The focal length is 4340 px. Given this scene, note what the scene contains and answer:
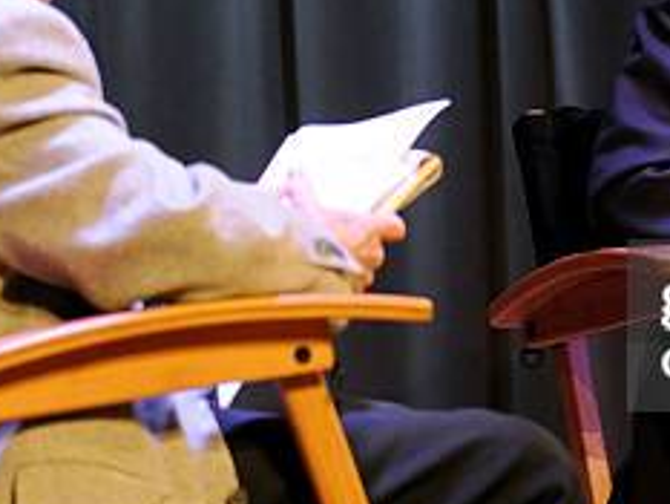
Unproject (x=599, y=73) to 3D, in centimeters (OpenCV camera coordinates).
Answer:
(44, -30, 728)

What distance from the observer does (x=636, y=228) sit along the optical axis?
575 cm

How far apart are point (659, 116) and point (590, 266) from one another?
50 centimetres

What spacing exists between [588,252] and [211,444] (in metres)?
1.60

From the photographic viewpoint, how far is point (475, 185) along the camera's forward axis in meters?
7.15

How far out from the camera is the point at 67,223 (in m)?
3.99

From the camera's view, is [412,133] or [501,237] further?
[501,237]

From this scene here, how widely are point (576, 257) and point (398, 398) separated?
166 centimetres

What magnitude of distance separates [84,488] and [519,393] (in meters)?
3.23

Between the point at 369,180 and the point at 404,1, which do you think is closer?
the point at 369,180

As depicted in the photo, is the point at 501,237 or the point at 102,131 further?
the point at 501,237

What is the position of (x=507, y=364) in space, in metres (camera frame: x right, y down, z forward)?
(0.29, 0.19, 7.20)

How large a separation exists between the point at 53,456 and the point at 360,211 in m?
0.54

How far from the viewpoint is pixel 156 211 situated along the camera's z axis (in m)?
4.01

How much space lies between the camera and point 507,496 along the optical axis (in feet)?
14.6

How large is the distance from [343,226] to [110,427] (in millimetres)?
421

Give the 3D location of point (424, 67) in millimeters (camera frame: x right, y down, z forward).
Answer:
(146, -301, 7091)

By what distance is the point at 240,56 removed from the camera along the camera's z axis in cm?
697

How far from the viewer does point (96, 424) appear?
4111mm

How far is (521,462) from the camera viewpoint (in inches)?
177

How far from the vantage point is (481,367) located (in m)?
7.18
